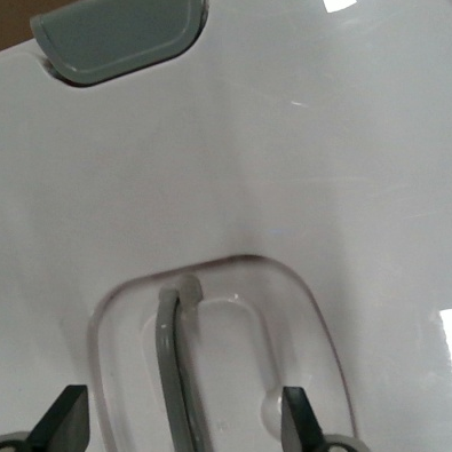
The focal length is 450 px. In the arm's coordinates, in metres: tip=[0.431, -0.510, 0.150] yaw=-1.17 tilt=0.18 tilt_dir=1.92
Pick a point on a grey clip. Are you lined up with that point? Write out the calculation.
Grey clip: pixel (141, 23)
Where the gripper would land: (184, 419)
Offset right in the picture ≈ -0.010 m
Offset up in the picture ≈ 0.141 m
Picture right, in the arm's axes = (cos(yaw), sin(yaw)) = (cos(-1.17), sin(-1.17)) = (0.390, -0.921)
Picture up, in the arm's axes = (-sin(yaw), cos(yaw)) = (0.921, 0.390)
Move = offset right * picture right + offset up * picture up = -0.010 * (0.390, -0.921) + 0.141 * (0.921, 0.390) = (0.126, 0.064) m
Target = tip + move = (0.431, -0.510) + (0.126, 0.064) = (0.557, -0.446) m
Length of the move = sqrt(0.126^2 + 0.064^2) = 0.141 m
Lined up (within 0.02 m)? 0.141 >= 0.02, so no
